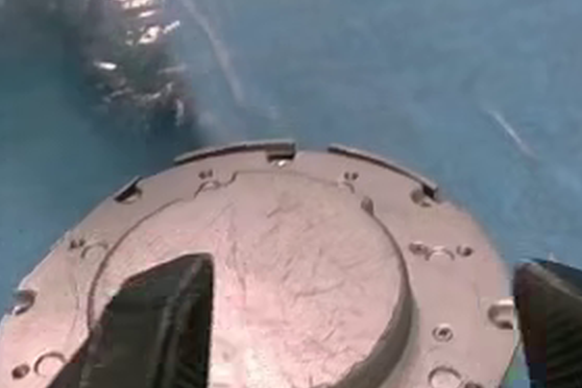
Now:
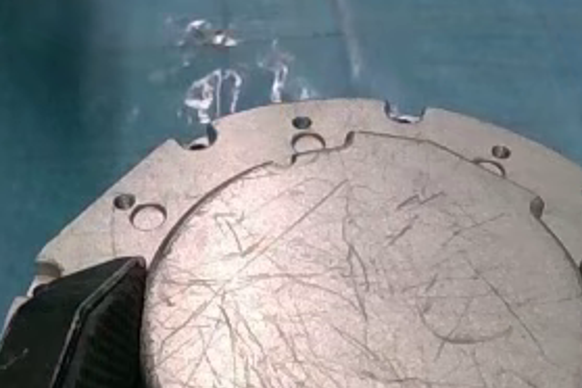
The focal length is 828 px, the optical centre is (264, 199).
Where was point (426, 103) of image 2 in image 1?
[296, 107]
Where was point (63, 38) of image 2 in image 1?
[0, 110]
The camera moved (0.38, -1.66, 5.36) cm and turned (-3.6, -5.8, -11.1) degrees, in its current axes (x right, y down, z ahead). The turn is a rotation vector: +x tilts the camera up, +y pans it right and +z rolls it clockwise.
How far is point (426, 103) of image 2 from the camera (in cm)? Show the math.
In image 1: (296, 107)
Lens distortion: small
Without the rotation = (296, 107) rotated by (3.6, 5.8, 11.1) degrees = (403, 69)
Disparity in y = 69 - 103 = -34 px
Pixels from centre = 69 - 199 = -130 px
Depth = (focal length × move down - pixels from centre × move ahead) / disparity = (828 × (-1.66) - (-130) × 5.36) / (-34) = (-1374.48 - (-696.8)) / (-34) = -677.68 / (-34) = 19.9 cm
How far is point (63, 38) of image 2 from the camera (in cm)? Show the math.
In image 1: (0, 110)
Lens distortion: small
Without the rotation = (0, 110) rotated by (3.6, 5.8, 11.1) degrees = (114, 20)
Disparity in x = 114 - 63 = 51 px
Pixels from centre = 114 - 264 = -150 px
Depth = (focal length × move right - pixels from centre × move ahead) / disparity = (828 × 0.38 - (-150) × 5.36) / 51 = (314.64 - (-804)) / 51 = 1118.64 / 51 = 21.9 cm
